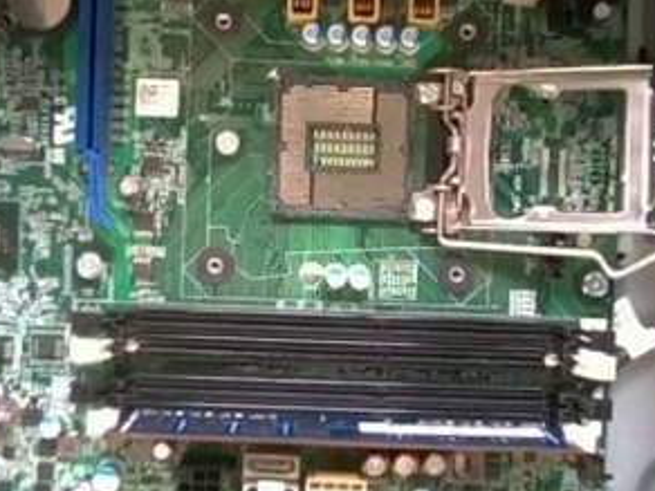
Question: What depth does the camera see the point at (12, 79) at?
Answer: about 27.3cm

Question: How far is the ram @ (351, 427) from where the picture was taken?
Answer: about 26.2cm

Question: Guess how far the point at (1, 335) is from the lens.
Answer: about 27.5cm

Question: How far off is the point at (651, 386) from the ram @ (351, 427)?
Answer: about 10.4cm

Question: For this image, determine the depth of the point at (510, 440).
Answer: about 25.7cm

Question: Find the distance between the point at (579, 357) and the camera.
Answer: about 26.8cm

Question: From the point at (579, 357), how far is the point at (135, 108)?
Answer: about 15.5cm

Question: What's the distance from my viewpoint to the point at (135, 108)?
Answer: about 27.4cm

